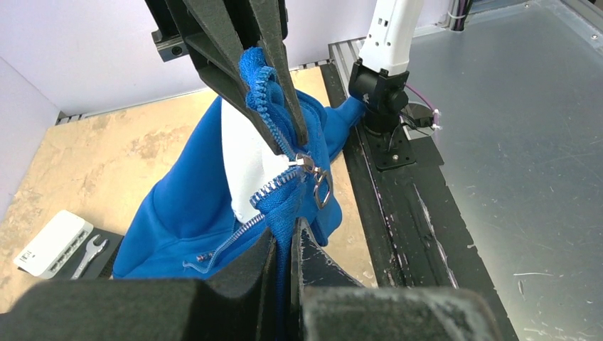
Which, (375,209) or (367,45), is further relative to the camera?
(375,209)

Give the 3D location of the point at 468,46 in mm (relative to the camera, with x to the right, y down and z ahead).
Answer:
(366, -280, 680)

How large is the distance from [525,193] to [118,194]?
729mm

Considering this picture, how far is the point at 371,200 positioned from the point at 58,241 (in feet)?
1.747

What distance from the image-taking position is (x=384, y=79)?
1.483 ft

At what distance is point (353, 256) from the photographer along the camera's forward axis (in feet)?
1.528

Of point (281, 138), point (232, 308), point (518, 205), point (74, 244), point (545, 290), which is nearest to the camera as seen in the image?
point (232, 308)

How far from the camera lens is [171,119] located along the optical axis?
714mm

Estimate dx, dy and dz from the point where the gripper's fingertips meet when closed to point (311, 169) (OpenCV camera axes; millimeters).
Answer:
(10, -26, 1)

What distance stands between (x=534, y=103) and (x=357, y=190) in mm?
373

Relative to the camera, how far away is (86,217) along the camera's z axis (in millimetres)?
590

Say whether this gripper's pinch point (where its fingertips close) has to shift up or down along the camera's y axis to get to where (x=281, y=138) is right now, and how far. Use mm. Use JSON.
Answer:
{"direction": "up", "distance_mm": 40}

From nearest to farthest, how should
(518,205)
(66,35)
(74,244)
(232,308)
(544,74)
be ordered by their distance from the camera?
(232,308) < (518,205) < (74,244) < (544,74) < (66,35)

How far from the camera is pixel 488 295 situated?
0.401m

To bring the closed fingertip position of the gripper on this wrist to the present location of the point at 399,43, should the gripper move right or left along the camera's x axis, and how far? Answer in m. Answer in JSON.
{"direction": "right", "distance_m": 0.138}

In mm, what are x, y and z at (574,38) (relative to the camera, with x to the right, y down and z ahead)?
(570, -281, 642)

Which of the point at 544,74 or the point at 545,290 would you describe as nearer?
the point at 545,290

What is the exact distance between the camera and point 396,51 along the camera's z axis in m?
0.429

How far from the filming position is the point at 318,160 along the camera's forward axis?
18.3cm

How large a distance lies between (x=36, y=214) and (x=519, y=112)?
960 millimetres

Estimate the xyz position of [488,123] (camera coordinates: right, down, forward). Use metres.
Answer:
(0.334, -0.088, 0.555)

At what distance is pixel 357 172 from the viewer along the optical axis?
553mm

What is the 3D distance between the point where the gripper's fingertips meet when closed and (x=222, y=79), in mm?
92

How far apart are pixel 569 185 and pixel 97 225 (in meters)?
0.812

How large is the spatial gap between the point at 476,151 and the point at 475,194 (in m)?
0.087

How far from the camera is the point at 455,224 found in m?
0.461

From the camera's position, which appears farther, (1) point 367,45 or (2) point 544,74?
(2) point 544,74
